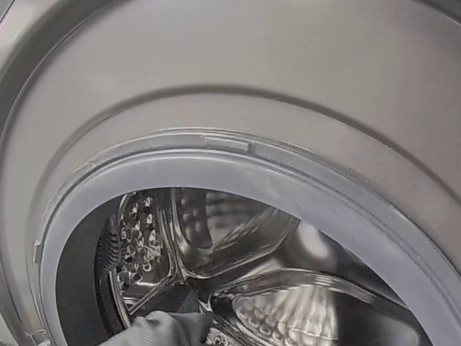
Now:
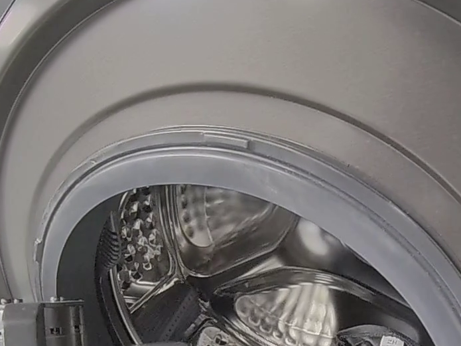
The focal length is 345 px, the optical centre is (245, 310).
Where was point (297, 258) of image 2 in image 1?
[297, 260]
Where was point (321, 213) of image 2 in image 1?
[321, 216]
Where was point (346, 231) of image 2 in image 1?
[346, 235]
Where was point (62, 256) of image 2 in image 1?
[61, 257]
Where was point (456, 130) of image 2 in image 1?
[458, 133]
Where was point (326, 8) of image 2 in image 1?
[328, 10]
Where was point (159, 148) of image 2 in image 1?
[159, 150]
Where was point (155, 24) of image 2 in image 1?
[156, 25]
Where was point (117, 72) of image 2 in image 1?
[117, 73]
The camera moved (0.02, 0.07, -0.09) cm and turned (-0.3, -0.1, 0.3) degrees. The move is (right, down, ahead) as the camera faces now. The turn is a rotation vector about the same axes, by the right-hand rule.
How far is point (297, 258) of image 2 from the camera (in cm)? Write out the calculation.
In image 1: (297, 260)
Lens distortion: small
With the camera's turn undone = (297, 260) rotated by (0.3, 0.1, -0.3) degrees = (297, 258)
Parallax in x = 297 - 297 = 0 px, too small to triangulate
Depth by eye ≈ 46.7 cm
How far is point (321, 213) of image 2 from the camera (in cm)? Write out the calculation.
In image 1: (321, 216)
Lens distortion: small
With the camera's turn undone = (321, 216) rotated by (0.3, 0.1, -0.3) degrees = (321, 214)
Parallax in y = 214 - 213 = 1 px, too small to triangulate
Depth by eye ≈ 12.3 cm
